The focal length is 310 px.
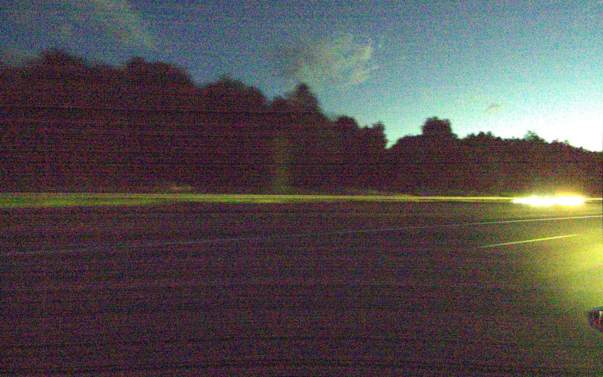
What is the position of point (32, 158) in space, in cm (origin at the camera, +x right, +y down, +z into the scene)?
(-3774, -435, 4295)

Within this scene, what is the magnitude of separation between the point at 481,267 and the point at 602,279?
6.35ft

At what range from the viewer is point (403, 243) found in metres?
8.66

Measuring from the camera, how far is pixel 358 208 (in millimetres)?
12711

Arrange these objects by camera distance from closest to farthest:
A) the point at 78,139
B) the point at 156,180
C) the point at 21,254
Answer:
the point at 21,254
the point at 78,139
the point at 156,180

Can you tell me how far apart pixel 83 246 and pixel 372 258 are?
6.69 metres

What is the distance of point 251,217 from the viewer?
10.4 metres

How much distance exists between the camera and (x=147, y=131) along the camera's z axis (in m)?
53.5

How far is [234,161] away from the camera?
55695 millimetres

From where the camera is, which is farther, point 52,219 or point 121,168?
point 121,168

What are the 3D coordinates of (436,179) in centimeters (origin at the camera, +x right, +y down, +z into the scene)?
(2958, -237, 6889)

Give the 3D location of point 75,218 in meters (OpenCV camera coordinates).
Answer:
(-5.86, 0.67, 7.94)

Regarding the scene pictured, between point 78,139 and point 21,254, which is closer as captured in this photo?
point 21,254

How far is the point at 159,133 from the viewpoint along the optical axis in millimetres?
46132

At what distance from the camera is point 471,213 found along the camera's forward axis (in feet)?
54.4

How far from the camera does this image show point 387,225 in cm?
1269

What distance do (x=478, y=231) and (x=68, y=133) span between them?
5591 centimetres

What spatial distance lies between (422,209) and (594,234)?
20.2 ft

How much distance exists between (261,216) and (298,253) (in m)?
3.81

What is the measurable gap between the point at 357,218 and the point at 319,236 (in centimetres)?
365

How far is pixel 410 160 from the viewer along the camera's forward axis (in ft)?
234

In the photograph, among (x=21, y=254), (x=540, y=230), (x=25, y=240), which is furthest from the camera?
(x=540, y=230)

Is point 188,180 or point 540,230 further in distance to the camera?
point 188,180
